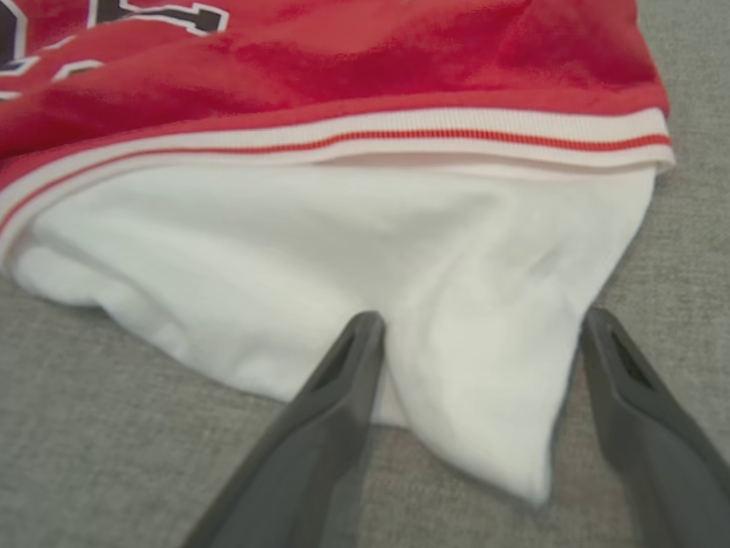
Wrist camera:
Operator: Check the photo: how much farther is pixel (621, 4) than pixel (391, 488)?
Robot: 1.0 inches
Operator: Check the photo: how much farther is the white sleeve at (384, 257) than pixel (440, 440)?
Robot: 0.8 inches
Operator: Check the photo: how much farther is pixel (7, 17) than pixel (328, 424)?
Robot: 4.6 inches
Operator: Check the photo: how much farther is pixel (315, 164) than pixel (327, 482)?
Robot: 1.4 inches
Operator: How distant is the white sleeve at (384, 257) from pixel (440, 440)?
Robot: 1.5 inches
